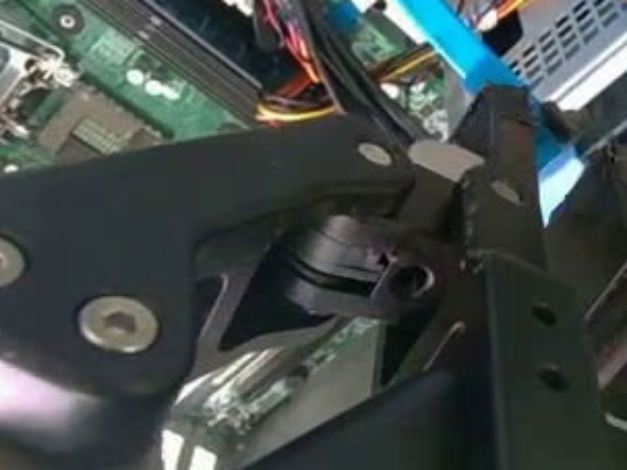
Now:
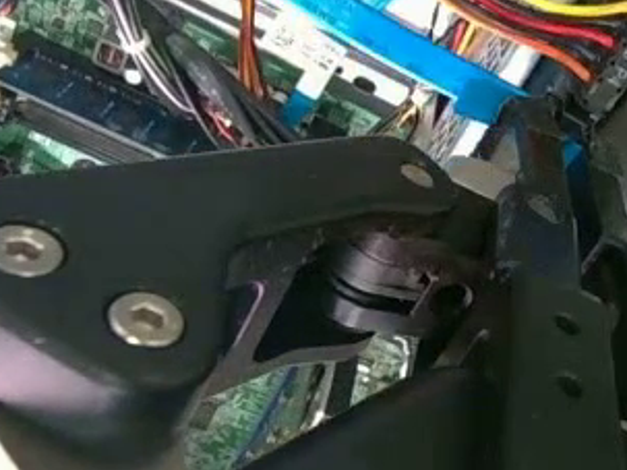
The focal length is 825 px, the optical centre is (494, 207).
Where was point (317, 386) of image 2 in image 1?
hidden
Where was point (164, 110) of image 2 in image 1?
out of view
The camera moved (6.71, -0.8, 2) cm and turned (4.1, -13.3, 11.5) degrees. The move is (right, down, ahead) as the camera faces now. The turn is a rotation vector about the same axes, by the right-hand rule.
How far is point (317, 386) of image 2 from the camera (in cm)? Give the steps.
Match in image 1: hidden, so can't triangulate
Depth: about 32.6 cm
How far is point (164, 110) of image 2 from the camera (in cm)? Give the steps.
Match in image 1: out of view, so can't triangulate
Depth: about 30.0 cm
